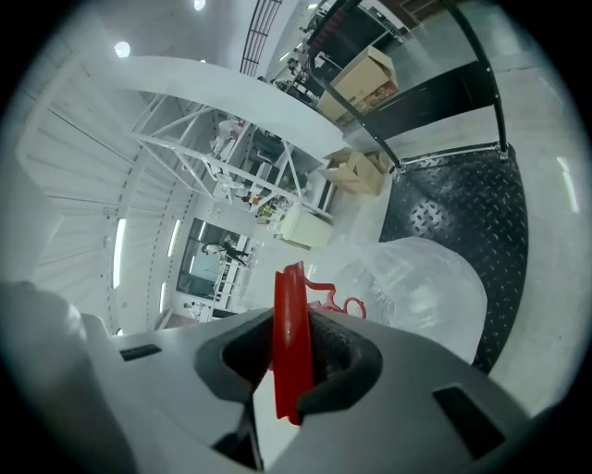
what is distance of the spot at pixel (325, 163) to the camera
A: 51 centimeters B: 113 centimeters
B

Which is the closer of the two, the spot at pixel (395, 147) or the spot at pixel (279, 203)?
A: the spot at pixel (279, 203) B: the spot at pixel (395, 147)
B

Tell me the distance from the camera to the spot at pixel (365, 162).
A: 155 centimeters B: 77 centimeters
B

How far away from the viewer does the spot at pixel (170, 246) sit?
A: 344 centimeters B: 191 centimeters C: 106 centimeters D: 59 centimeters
A

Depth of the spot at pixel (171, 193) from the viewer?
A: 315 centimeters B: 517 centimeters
A

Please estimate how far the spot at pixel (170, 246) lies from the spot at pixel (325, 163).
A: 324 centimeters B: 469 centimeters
B

